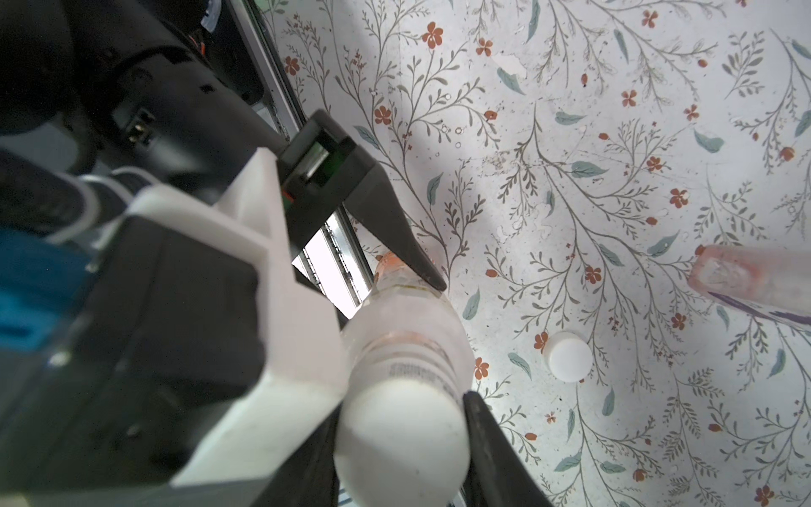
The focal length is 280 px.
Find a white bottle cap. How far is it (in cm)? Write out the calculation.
Position in the image: (567, 352)
Edges: (552, 372), (583, 341)
Span in the image = sqrt((583 - 552)^2 + (372 - 341)^2) = 44 px
Actual span ≈ 3.9 cm
Distance from the camera = focal length * actual span / span in the image = 280 * 3.9 / 44 = 24.8 cm
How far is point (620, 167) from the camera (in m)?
0.251
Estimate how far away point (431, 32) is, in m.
0.250
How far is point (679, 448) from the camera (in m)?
0.268
